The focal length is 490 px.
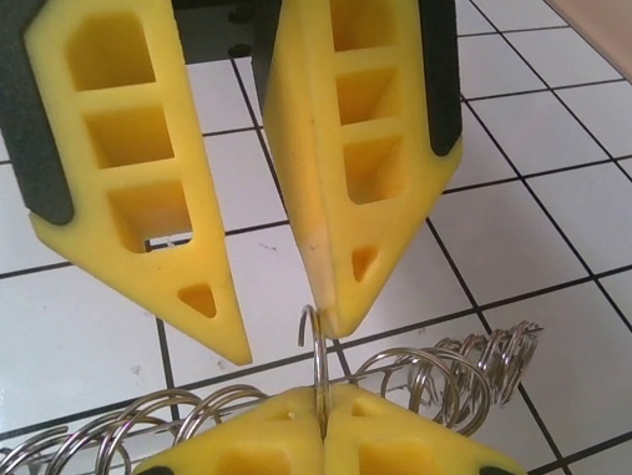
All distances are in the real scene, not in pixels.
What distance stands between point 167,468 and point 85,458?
22.5cm

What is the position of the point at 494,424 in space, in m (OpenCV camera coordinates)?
(0.104, 0.109, 0.286)

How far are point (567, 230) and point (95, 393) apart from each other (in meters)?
0.349

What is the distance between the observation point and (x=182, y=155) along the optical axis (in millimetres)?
74

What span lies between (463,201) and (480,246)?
43mm

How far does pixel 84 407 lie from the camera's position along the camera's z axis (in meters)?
0.264

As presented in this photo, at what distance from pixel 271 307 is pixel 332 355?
4.9cm

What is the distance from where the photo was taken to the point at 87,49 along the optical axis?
71 millimetres

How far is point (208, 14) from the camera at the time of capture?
0.364ft

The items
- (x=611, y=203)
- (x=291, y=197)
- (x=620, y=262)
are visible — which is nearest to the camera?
(x=291, y=197)

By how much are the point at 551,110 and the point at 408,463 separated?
0.476 metres

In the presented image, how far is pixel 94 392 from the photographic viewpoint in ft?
0.883

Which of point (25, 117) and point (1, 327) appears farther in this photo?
point (1, 327)

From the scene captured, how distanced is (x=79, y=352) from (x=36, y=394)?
0.097ft

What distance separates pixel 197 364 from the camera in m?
0.285

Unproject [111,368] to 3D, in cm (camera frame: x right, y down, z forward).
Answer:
(-11.6, 7.4, 27.8)

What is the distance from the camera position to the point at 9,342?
0.279 meters

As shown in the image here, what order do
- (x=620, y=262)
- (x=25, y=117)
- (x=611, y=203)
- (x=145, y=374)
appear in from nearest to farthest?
(x=25, y=117)
(x=145, y=374)
(x=620, y=262)
(x=611, y=203)

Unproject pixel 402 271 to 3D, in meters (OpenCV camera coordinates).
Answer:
(0.059, 0.023, 0.341)

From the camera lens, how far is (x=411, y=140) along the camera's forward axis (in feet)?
0.272

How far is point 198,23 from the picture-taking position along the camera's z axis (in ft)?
0.370

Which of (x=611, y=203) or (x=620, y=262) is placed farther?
(x=611, y=203)

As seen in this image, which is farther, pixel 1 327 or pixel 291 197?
pixel 1 327
